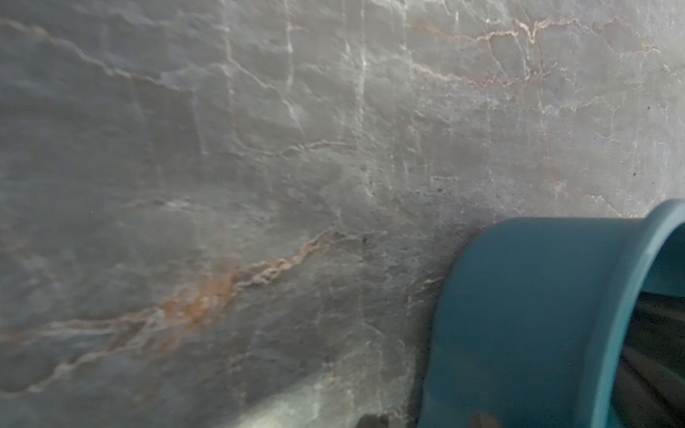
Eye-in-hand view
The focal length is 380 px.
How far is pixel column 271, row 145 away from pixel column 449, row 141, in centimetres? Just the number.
6.1
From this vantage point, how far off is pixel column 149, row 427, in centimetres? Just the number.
9.1
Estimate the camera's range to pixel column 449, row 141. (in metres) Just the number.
0.127
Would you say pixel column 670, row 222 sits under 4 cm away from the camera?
no
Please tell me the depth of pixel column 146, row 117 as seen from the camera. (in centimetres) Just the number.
8.7
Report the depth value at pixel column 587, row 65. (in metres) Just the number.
0.168
